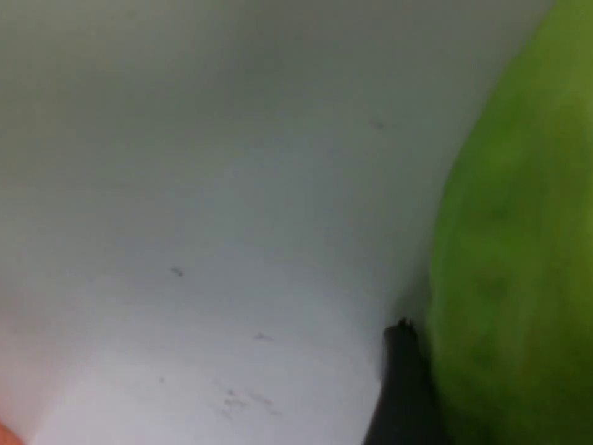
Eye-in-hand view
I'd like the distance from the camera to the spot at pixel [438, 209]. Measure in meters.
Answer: 0.115 m
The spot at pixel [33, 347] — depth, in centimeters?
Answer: 13.7 cm
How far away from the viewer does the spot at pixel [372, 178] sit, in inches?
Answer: 4.6 in
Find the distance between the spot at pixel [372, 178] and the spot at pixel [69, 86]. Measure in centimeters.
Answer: 6.5 cm
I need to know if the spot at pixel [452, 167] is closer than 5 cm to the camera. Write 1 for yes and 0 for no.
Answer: 0
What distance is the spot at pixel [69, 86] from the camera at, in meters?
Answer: 0.116 m
